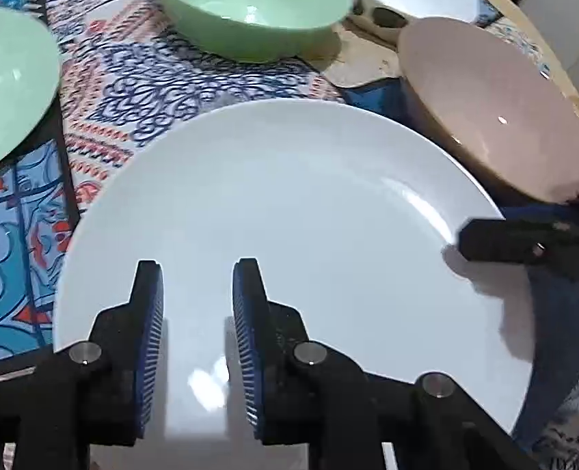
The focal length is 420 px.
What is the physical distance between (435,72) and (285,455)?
24.7 cm

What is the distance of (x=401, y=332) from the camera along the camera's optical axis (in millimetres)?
170

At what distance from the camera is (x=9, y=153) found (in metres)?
0.193

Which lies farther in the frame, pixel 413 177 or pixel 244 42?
pixel 244 42

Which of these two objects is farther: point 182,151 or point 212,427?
point 182,151

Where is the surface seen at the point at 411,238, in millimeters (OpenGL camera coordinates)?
(57, -3, -191)

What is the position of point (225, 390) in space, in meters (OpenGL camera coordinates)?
(-0.021, -0.058, -0.148)

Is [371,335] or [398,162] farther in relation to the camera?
[398,162]

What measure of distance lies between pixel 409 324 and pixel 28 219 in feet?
0.602

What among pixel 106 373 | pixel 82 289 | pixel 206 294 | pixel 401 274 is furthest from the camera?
pixel 401 274

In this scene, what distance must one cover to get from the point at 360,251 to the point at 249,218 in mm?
52

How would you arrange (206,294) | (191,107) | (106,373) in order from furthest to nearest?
(191,107) → (206,294) → (106,373)

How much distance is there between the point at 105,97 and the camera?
21.5 cm

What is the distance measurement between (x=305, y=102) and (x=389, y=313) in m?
0.102

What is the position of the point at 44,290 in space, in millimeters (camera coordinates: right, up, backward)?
(-107, -29, -165)

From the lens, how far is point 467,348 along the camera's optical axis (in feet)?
0.547

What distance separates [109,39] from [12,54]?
0.074m

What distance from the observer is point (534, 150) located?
268mm

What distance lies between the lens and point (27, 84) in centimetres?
21.2

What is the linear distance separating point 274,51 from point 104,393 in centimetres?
22.5

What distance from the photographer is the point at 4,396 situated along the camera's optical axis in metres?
0.064

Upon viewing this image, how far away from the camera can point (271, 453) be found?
141 millimetres

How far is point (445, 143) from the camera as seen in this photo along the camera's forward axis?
0.656 ft
